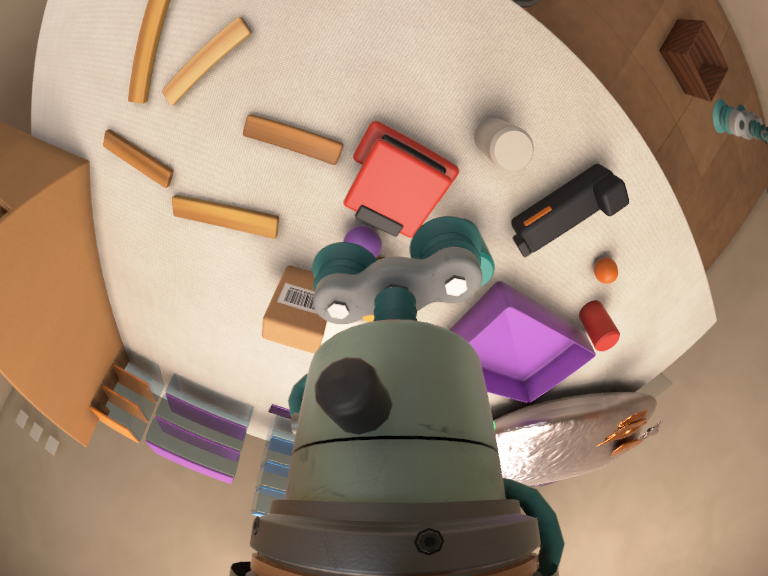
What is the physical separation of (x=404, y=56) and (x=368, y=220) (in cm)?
21.3

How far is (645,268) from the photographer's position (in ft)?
1.46

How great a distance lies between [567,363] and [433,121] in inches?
23.68

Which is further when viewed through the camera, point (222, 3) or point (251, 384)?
point (251, 384)

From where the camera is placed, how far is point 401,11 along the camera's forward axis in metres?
0.23

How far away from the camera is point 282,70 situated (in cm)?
27.7

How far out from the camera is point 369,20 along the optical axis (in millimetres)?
239

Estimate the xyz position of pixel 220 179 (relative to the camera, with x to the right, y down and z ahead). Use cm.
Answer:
(-24.8, -16.5, 37.2)

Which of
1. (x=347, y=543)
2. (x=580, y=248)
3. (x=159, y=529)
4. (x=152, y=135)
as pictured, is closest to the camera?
(x=347, y=543)

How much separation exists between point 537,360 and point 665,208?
459mm

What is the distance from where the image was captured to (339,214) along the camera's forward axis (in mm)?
413

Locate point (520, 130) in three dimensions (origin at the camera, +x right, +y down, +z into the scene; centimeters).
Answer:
(14.5, -16.8, 25.5)

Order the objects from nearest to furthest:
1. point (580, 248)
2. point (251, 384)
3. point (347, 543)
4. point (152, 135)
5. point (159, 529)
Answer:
point (347, 543)
point (152, 135)
point (580, 248)
point (251, 384)
point (159, 529)

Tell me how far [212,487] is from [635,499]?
301.9cm

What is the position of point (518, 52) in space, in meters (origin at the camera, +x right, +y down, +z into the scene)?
(0.167, -0.292, 0.249)

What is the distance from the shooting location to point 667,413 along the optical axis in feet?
4.05

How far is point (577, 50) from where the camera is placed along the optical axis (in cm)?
65.9

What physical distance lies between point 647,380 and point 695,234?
1248 millimetres

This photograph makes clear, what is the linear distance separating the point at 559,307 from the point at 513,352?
153 millimetres

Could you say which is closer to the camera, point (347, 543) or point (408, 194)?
point (347, 543)

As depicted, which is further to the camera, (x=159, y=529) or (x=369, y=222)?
(x=159, y=529)

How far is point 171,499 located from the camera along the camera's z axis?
1.20 m

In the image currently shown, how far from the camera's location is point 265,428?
0.98 meters
